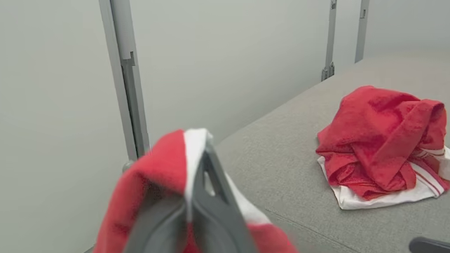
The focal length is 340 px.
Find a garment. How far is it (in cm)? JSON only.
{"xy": [389, 164], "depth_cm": 45.2}
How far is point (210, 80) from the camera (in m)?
1.020
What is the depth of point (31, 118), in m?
0.646
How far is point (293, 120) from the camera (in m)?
0.703
